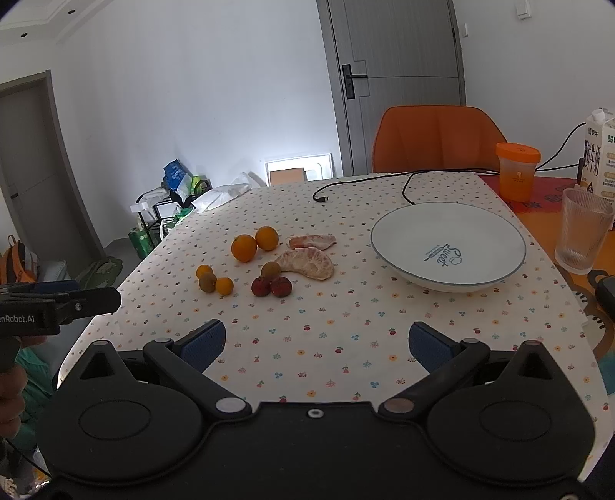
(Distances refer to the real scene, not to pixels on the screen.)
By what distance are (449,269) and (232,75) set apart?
1898 mm

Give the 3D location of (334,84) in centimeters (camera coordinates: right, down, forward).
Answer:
(11.9, -106.9, 158.6)

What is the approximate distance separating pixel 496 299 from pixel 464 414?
0.287 metres

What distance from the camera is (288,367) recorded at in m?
0.257

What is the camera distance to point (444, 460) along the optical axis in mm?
38

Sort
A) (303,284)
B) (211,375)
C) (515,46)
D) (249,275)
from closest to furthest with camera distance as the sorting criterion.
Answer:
1. (211,375)
2. (303,284)
3. (249,275)
4. (515,46)

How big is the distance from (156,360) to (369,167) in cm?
193.8

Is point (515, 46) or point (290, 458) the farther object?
point (515, 46)

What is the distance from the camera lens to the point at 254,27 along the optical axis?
4.606ft

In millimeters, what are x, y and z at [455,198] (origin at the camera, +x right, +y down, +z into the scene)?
(278, -111, 515)

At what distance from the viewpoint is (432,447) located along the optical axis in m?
0.042

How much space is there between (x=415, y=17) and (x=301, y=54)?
78.9 centimetres

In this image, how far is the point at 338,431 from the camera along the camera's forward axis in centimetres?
4.9

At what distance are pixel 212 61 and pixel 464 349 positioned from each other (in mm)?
2119

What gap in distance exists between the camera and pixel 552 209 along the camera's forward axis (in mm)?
431

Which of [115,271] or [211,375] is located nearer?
[211,375]

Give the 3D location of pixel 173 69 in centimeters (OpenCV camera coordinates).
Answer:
(-102.4, -132.6, 156.2)

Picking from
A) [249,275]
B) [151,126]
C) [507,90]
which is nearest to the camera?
[249,275]

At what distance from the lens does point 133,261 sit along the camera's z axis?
7.028ft

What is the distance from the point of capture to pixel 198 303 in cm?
36.0

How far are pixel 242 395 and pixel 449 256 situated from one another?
0.299 metres

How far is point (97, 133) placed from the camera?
181.2 cm

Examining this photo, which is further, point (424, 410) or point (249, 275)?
point (249, 275)
